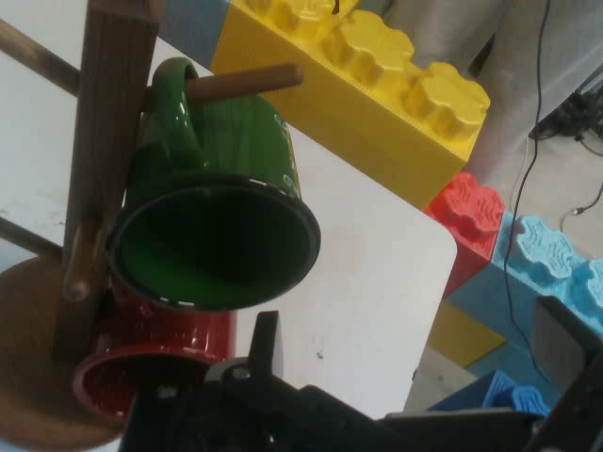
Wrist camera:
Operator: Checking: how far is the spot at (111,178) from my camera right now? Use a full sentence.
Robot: The spot at (111,178) has a depth from the camera of 243 mm.
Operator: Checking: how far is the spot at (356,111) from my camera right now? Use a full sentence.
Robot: The spot at (356,111) has a depth from the camera of 885 mm.
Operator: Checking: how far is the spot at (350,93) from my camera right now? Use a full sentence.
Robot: The spot at (350,93) has a depth from the camera of 868 mm.
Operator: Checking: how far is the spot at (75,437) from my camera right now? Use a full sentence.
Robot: The spot at (75,437) has a depth from the camera of 374 mm.
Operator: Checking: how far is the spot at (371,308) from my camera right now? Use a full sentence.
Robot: The spot at (371,308) has a depth from the camera of 534 mm.
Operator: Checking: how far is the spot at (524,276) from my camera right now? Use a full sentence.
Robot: The spot at (524,276) has a depth from the camera of 992 mm.
